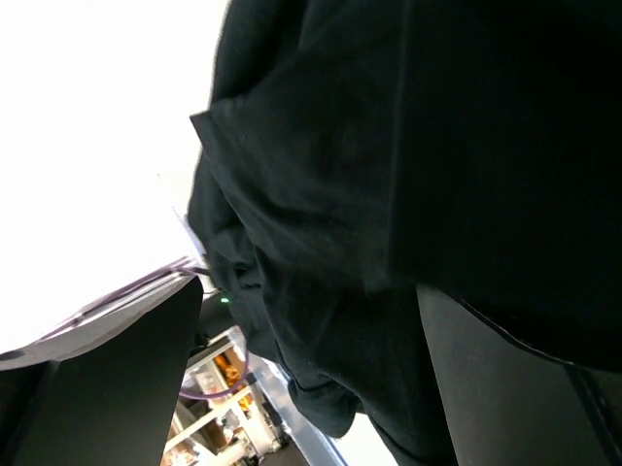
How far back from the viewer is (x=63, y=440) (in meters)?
0.070

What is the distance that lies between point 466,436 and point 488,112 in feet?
0.295

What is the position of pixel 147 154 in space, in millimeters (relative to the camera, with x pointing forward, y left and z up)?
(688, 301, 152)

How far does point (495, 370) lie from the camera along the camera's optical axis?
0.089 metres

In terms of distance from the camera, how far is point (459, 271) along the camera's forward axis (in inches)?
4.44

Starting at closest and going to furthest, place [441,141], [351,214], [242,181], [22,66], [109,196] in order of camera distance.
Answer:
[441,141]
[351,214]
[242,181]
[22,66]
[109,196]

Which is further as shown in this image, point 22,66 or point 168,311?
point 22,66

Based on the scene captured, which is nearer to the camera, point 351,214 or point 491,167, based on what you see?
point 491,167

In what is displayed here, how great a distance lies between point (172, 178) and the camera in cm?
59.1

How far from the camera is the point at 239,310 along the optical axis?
55.4cm

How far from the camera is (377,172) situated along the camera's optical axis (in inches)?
5.53

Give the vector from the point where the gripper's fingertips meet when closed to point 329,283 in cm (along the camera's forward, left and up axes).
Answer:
(4.0, -1.0, -0.5)

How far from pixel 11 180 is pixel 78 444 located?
2.167ft

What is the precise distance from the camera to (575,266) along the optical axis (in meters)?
0.099

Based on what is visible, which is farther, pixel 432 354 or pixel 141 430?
pixel 432 354

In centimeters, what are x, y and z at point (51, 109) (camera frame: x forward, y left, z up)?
(53.8, 37.5, 18.5)

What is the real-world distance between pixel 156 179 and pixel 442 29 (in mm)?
727

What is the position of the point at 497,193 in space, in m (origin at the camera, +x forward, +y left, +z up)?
(0.104, -0.051, 0.012)

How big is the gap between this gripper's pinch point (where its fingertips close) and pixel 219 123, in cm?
10.5

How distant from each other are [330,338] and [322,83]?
0.120 m

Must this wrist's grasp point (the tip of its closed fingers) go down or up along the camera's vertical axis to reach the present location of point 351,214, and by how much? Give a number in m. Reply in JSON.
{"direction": "up", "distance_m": 0.028}

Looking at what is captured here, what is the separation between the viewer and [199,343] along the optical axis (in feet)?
1.840

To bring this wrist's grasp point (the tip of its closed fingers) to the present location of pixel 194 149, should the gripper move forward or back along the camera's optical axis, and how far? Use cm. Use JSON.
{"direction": "forward", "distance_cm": 21.4}

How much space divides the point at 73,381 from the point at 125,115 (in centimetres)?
63.9

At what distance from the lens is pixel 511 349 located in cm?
8.2

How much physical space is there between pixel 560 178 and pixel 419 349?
9.3 centimetres

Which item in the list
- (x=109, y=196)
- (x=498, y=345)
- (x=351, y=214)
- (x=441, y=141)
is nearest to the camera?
(x=498, y=345)
